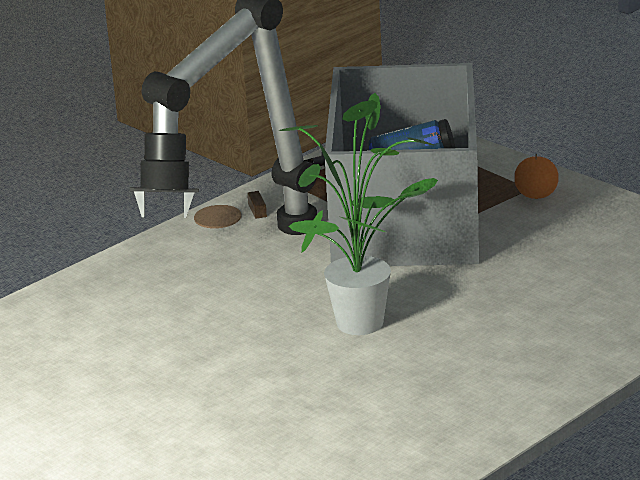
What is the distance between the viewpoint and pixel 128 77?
5849 mm

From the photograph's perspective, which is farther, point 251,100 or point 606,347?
point 251,100

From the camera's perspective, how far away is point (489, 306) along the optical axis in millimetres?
3393

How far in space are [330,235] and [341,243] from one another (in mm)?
25

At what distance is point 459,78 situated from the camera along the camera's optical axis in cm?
375.9

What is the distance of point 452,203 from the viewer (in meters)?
3.470

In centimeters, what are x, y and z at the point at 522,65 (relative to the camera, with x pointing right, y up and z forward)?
(62.3, 53.7, 618.6)

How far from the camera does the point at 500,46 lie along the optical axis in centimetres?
632.9

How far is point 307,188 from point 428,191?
268 mm

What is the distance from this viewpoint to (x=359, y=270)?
10.884 ft

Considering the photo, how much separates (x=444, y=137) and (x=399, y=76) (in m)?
0.213

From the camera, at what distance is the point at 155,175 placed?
132.54 inches

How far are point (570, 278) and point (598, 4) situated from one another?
3282 mm

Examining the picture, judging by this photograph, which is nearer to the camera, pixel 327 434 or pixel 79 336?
pixel 327 434

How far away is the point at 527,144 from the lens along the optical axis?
5.687 meters

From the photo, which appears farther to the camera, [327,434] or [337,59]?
[337,59]

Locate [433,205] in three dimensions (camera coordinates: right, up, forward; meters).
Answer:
(0.196, 0.060, 3.474)
